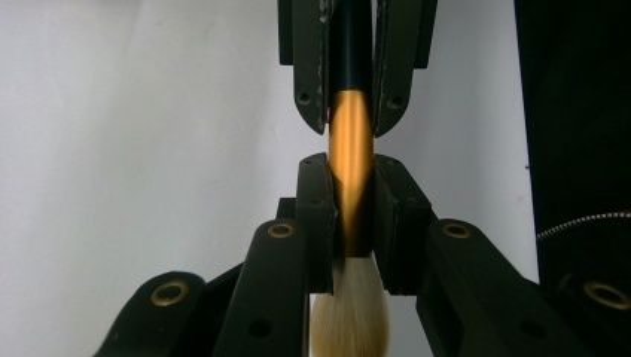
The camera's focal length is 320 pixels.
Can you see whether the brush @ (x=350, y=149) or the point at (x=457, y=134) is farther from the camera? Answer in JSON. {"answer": "point at (x=457, y=134)"}
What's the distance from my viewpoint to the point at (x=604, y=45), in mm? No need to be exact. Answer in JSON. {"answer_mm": 200}
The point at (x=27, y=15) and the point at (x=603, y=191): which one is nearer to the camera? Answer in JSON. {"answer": "point at (x=603, y=191)"}
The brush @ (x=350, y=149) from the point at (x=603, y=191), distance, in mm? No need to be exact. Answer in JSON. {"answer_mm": 179}
